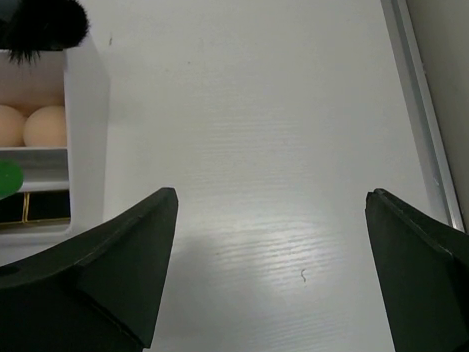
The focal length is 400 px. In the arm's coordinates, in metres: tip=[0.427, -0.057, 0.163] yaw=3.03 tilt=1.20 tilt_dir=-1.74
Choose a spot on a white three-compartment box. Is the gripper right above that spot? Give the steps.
White three-compartment box: pixel (69, 77)
Where the gripper would land: (238, 239)
Offset right in the picture ≈ -0.107 m
Offset up in the picture ≈ 0.080 m
Picture right, in the arm's axes = (cos(yaw), sin(yaw)) = (cos(3.03), sin(3.03)) = (-0.994, 0.111)
Picture up, in the arm's axes = (-sin(yaw), cos(yaw)) = (-0.111, -0.994)
Move = offset right × picture right + offset up × picture up = -0.107 × (-0.994, 0.111) + 0.080 × (-0.111, -0.994) = (0.097, -0.091) m
Target = tip + move = (0.427, -0.057) + (0.097, -0.091) = (0.524, -0.148) m
Distance to move = √(0.097² + (-0.091)²) = 0.133 m
Lined up (within 0.02 m)? 0.133 ≥ 0.02, so no
